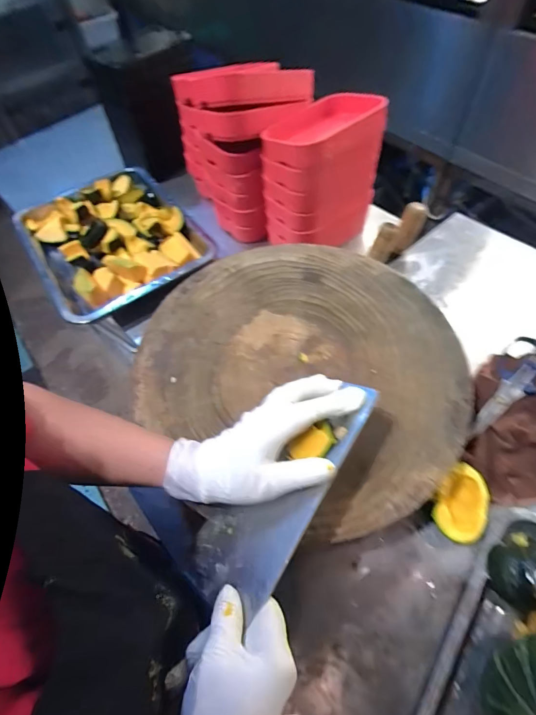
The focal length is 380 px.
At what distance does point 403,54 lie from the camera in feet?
3.80

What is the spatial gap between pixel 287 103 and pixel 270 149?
0.10 m

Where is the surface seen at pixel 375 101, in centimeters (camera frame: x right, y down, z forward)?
(16.5, -39.5, 59.3)

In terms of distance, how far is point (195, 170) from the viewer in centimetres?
79.5

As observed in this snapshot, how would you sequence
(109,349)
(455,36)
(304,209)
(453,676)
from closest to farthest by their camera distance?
(453,676)
(304,209)
(455,36)
(109,349)

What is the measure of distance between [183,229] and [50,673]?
2.210 ft

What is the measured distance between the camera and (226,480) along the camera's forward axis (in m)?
0.33

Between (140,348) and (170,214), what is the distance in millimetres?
360

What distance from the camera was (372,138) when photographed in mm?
571

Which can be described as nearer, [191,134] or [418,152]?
[191,134]

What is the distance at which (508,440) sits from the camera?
483 mm

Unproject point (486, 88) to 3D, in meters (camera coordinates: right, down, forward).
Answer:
(0.612, -0.754, 1.079)

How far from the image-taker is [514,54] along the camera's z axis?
0.99 meters

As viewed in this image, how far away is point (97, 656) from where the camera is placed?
0.21 meters

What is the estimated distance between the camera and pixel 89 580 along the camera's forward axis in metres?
0.24

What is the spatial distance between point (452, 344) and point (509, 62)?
101.1 centimetres

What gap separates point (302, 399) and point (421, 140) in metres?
1.30

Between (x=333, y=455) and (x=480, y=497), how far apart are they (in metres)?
0.23

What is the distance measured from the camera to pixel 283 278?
0.55m

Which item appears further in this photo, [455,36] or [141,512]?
[455,36]

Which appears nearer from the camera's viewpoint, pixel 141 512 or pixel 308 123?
pixel 141 512

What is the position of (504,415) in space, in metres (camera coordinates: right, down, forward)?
(0.310, 0.076, 0.503)

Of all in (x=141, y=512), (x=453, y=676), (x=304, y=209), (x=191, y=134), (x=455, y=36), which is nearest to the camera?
(x=453, y=676)
